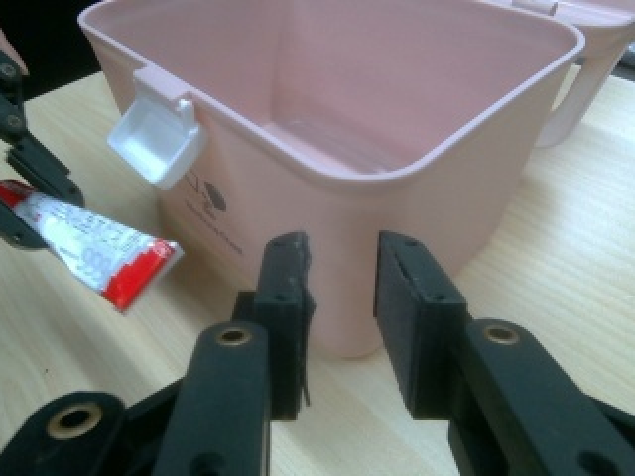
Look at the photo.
Question: How far into the scene is pixel [435, 427], counting from the camera in inches?
Answer: roughly 8.1 in

Question: Pick the farther one: the white latch at [157, 139] or pixel [106, 201].
Answer: pixel [106, 201]

Question: i need the depth for the tube at [94, 246]
Give it in inches.
Answer: roughly 6.9 in

